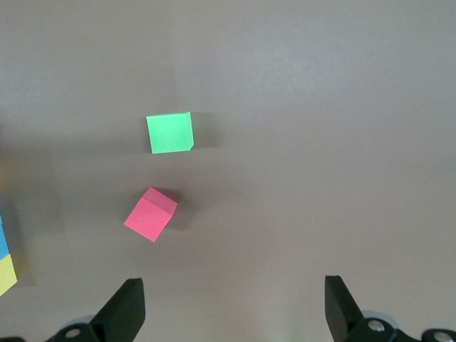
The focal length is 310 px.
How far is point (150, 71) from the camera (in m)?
0.519
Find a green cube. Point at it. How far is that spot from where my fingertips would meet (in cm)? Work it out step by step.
Where the fingertips would meet: pixel (235, 282), depth ≈ 16.4 cm
Green cube: pixel (171, 134), depth ≈ 49.0 cm
Forward = object depth − fingertip depth = 49.0 − 16.4 = 32.6 cm
Right of the fingertips ≈ -12.3 cm
Down from the fingertips ≈ -11.8 cm
Distance = √(forward² + right² + down²) = √(32.6² + (-12.3)² + (-11.8)²) = 36.8 cm
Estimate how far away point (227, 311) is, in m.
0.642
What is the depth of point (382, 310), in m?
0.670
